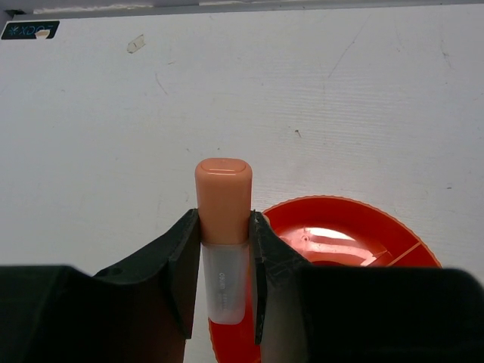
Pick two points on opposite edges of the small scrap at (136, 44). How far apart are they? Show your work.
True size ≈ 3.0 cm
Endpoints: (127, 51), (144, 38)
Size in pixels = √((144 − 127)² + (51 − 38)²) = 21 px
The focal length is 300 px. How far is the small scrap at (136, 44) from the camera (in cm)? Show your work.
Depth = focal length × true size ÷ size in pixels = 300 × 3.0 ÷ 21 = 42.9 cm
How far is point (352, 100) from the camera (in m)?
0.32
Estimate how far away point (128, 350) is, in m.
0.06
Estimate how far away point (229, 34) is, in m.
0.38
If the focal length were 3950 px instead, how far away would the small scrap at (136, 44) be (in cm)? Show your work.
Depth = focal length × true size ÷ size in pixels = 3950 × 3.0 ÷ 21 = 564.3 cm
